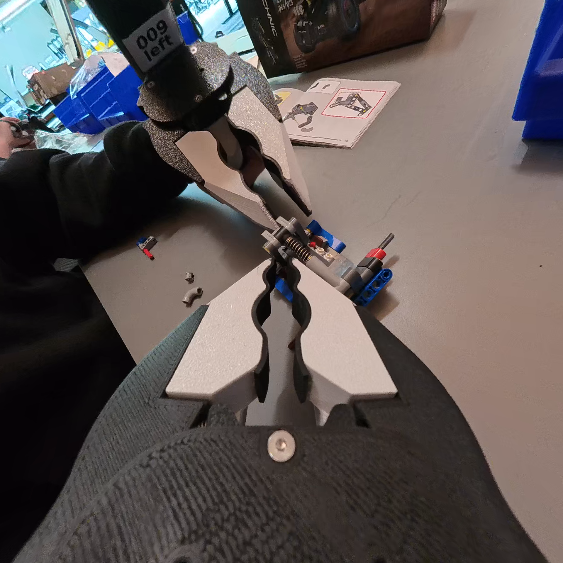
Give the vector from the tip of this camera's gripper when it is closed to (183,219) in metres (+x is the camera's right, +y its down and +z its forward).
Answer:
(-0.129, -0.067, 0.158)

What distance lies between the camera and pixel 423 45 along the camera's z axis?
0.278 m

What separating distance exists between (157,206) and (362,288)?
1.021 feet

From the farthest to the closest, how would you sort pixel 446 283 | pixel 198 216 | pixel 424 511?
pixel 198 216, pixel 446 283, pixel 424 511

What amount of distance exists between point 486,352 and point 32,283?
43.5cm

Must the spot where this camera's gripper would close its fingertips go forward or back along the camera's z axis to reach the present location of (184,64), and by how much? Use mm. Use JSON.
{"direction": "forward", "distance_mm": 23}

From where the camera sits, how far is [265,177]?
11.02 inches

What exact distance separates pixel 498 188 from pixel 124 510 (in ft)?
0.773

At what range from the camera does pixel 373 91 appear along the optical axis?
10.63 inches

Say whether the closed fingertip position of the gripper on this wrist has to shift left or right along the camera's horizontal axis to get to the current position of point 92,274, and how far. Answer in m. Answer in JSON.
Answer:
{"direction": "left", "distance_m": 0.272}

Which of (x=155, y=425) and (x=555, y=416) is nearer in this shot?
(x=155, y=425)

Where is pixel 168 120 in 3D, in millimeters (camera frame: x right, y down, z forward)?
(-82, -117, 171)

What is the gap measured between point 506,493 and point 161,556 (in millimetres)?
135

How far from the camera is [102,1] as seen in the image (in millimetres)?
128

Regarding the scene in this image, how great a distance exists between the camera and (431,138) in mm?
206

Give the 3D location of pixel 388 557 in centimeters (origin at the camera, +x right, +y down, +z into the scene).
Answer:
(1.7, 4.3, 3.7)

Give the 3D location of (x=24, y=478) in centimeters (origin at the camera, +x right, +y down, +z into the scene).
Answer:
(-21.0, 16.1, 19.3)

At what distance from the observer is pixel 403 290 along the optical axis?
154mm

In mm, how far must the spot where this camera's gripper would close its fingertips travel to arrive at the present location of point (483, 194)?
147

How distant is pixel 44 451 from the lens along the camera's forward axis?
0.671 feet

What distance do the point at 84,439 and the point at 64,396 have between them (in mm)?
44

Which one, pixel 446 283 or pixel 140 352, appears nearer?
pixel 446 283

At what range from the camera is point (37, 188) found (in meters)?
0.301

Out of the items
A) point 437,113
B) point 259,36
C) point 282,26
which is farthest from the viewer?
point 259,36

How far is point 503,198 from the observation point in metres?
0.156

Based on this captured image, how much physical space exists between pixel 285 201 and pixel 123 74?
0.573 m
